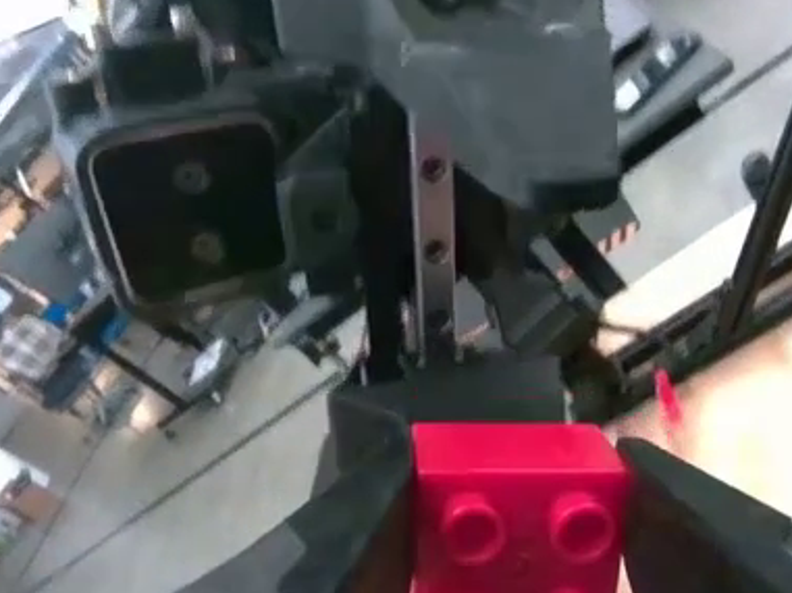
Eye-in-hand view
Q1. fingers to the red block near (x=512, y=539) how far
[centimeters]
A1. roughly 1.7cm

